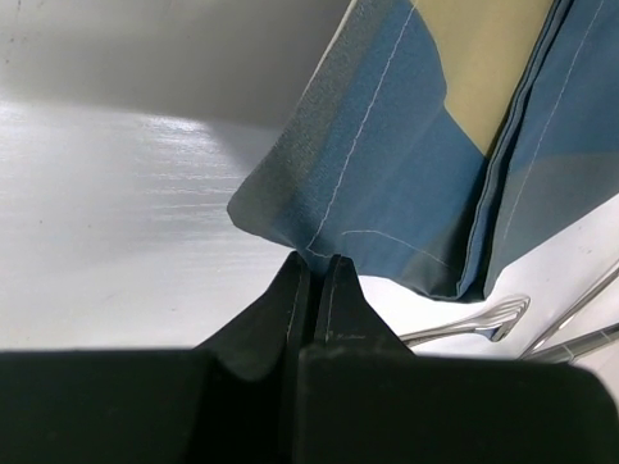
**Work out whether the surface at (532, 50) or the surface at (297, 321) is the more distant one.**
The surface at (532, 50).

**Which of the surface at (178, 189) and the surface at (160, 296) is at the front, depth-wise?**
The surface at (178, 189).

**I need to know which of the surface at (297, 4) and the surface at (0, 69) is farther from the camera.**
The surface at (297, 4).

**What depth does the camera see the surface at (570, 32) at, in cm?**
20.0 centimeters.

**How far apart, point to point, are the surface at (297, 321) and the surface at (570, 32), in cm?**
18.3 centimeters.

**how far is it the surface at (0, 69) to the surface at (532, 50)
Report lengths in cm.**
18.8 centimeters.

